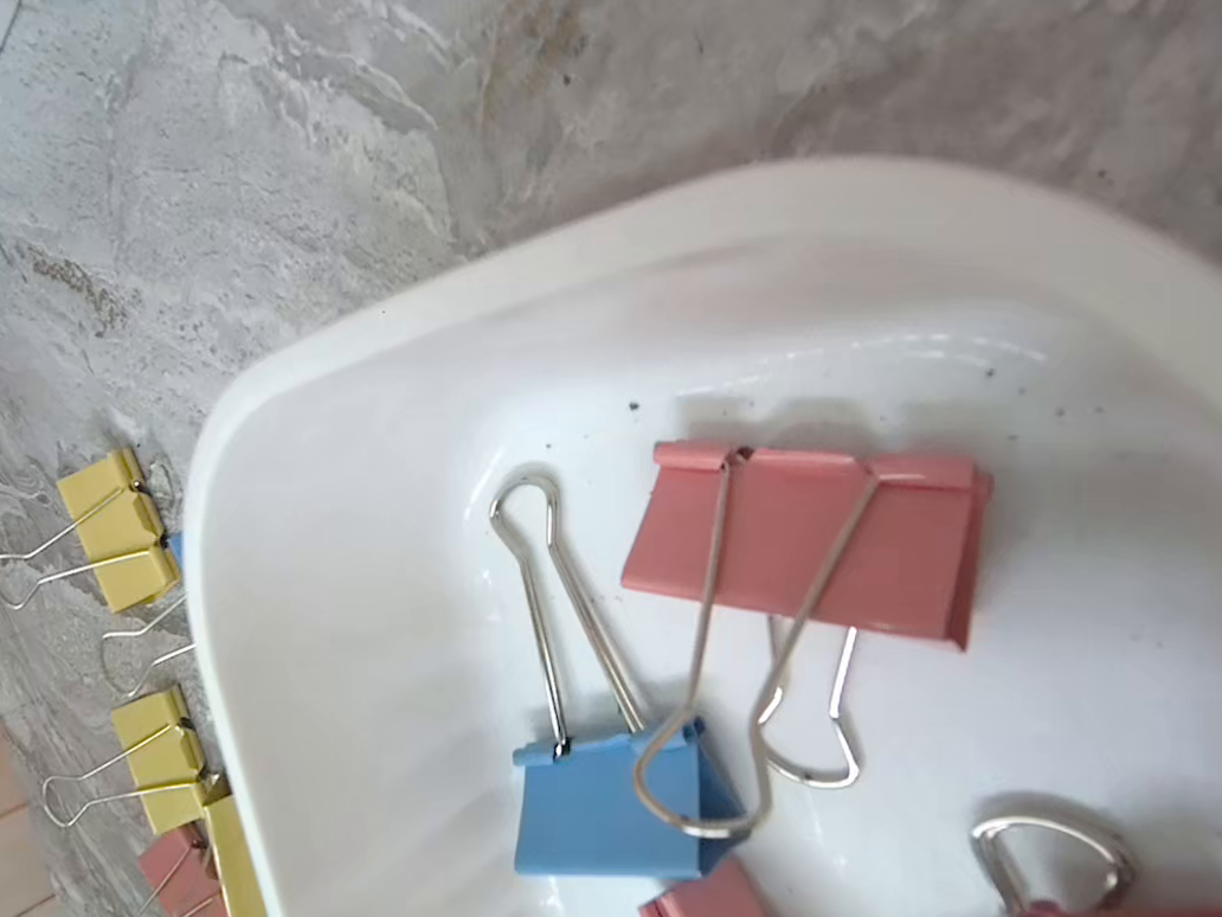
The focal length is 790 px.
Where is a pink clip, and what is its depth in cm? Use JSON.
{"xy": [899, 584], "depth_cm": 10.9}
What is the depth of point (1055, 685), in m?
0.116
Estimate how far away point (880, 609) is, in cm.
10.9
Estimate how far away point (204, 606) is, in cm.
14.3
